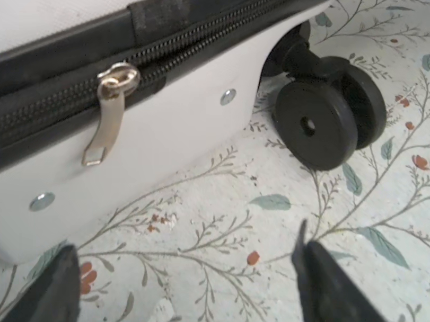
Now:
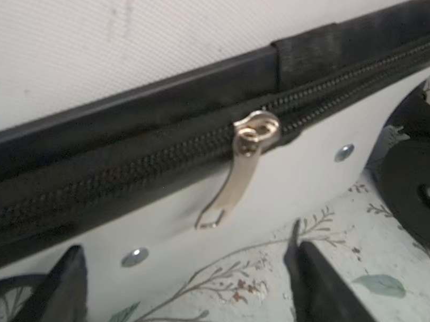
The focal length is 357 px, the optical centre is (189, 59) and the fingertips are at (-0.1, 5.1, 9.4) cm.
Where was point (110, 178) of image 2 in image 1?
out of view
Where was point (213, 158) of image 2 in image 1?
[86, 105]
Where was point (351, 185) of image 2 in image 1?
[246, 124]
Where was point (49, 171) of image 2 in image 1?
out of view
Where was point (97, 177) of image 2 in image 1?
out of view
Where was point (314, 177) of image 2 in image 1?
[207, 120]
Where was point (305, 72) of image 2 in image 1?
[159, 28]
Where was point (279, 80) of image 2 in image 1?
[136, 37]
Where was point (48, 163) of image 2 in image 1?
out of view
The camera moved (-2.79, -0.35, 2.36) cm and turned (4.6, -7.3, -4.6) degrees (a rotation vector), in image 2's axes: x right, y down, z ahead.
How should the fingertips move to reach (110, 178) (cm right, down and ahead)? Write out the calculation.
Same point in image 1: out of view, so can't triangulate
Depth by eye ≈ 8.8 cm
Right of the camera ≈ -2.0 cm
Down from the camera ≈ 2.7 cm
Offset = (right, down, depth) - fingertips = (-2.0, 2.7, 8.8) - (-0.1, 5.1, 9.4) = (-1.9, -2.4, -0.6) cm
If I closed now, would that point be between the fingertips? no
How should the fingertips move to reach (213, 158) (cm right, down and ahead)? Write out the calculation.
Same point in image 1: (86, 105)
Lens distortion: small
Corrected for the turn = (86, 105) rotated by (-4.6, 7.3, 4.6) degrees = (128, 126)
Parallax in x = 128 - 213 = -85 px
Pixels from centre = 128 - 189 = -61 px
Depth = (focal length × move right - pixels from centre × move ahead) / parallax = (357 × (-2.79) - (-61) × 2.36) / (-85) = (-996.03 - (-143.96)) / (-85) = -852.07 / (-85) = 10.0 cm
Right of the camera ≈ 0.7 cm
Down from the camera ≈ 2.6 cm
Offset = (right, down, depth) - fingertips = (0.7, 2.6, 10.0) - (-0.1, 5.1, 9.4) = (0.8, -2.5, 0.6) cm
If I closed now, would that point be between the fingertips? no
